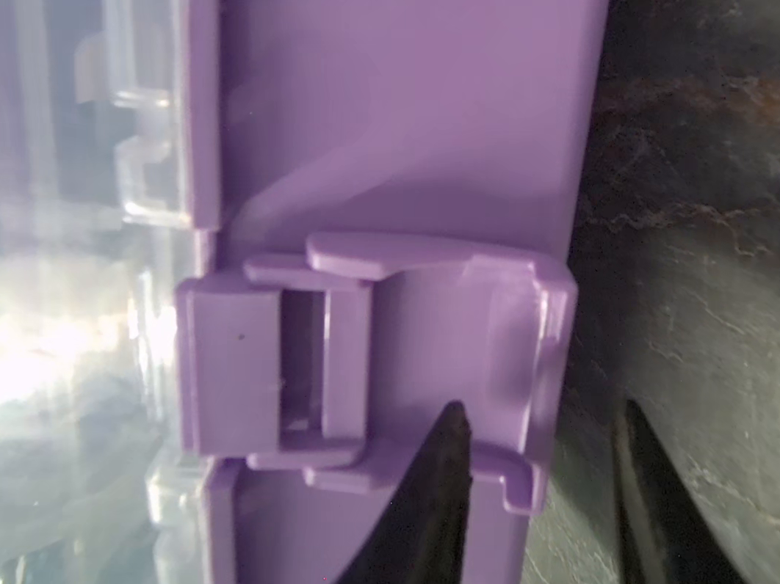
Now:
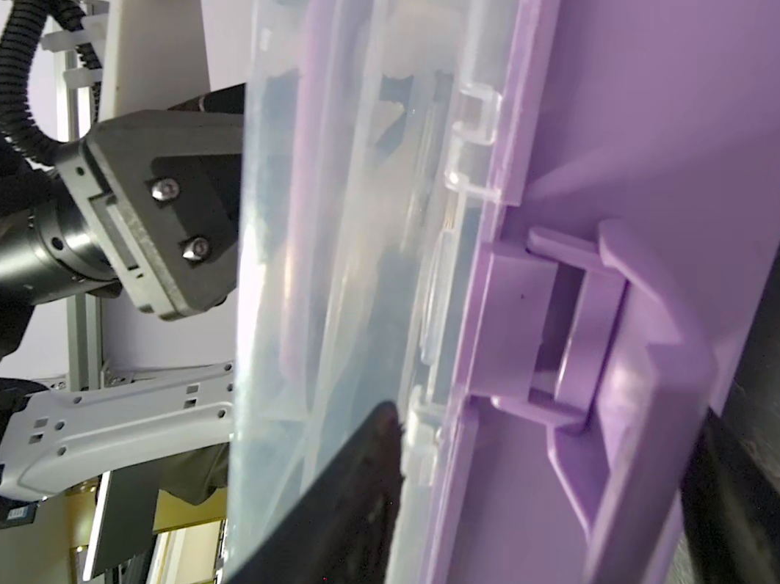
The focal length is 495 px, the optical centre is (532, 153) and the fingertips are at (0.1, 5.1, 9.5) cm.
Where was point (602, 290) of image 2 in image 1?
[348, 309]
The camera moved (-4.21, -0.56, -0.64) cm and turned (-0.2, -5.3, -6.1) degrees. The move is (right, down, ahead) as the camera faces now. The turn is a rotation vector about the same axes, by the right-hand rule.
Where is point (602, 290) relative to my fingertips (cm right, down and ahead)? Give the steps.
In image 1: (348, 309)
Lens distortion: small
With the camera's turn undone = (348, 309) rotated by (0.2, 5.3, 6.1) degrees = (384, 285)
Disparity in x = 384 - 602 = -218 px
Pixels from centre = 384 - 532 = -148 px
Depth = (focal length * move right - pixels from centre * move ahead) / disparity = (495 * (-4.21) - (-148) * (-0.64)) / (-218) = (-2083.95 - 94.72) / (-218) = -2178.67 / (-218) = 10.0 cm
Right of the camera: about 1.4 cm
Down from the camera: about 2.6 cm
Offset = (right, down, depth) - fingertips = (1.4, 2.6, 10.0) - (0.1, 5.1, 9.5) = (1.3, -2.5, 0.5) cm
Between the fingers? no
